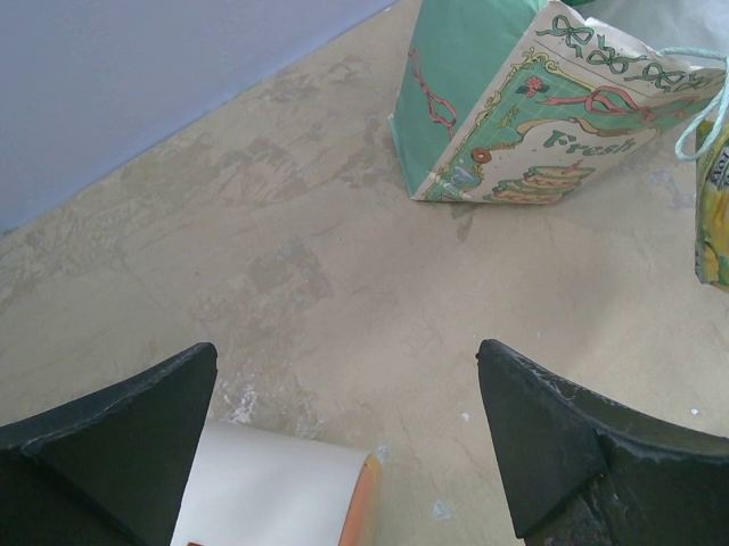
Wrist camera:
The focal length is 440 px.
Prompt: Which is nearer to us in this shot, pixel (632,240) or the bag at (535,125)? Answer in JSON.
Response: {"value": "bag at (535,125)"}

Prompt: distance camera pixel (467,118)
Give it in centimetres. Answer in JSON.
Response: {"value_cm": 37.1}

Prompt: Between the bag at (535,125) and pixel (632,240), what's the distance (centimetres)? Answer in JSON.
Response: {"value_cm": 21.4}

Prompt: How far off is pixel (375,184) from whoever took this picture (centimetres)? Answer in JSON.
Response: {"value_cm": 51.4}

